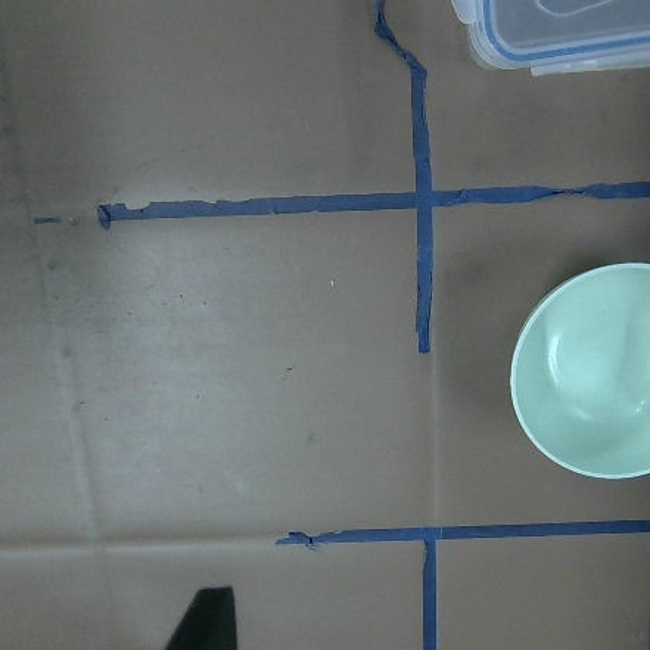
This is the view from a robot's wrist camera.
### how far ahead of the gripper tips is the light blue bowl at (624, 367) along its axis
A rough figure will do.
30 cm

### Gripper needs to face the light blue bowl. What's the shift across and up/down? A rough figure will do.
14 cm to the right / 2 cm up

